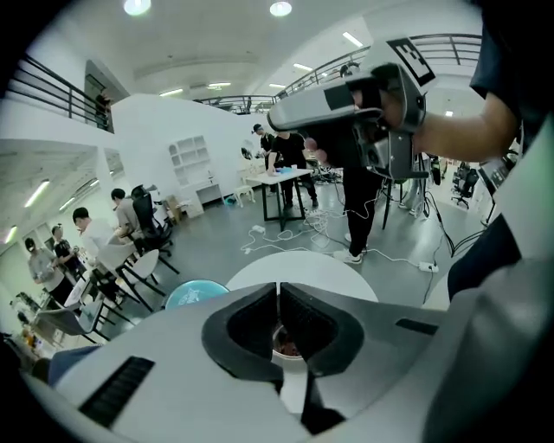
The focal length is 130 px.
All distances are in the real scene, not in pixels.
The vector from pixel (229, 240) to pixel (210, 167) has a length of 263 cm.
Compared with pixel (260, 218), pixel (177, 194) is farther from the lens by 61 cm.
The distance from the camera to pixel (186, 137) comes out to 289 cm.
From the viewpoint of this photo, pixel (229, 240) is 213 cm away.
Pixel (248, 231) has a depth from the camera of 230 cm.
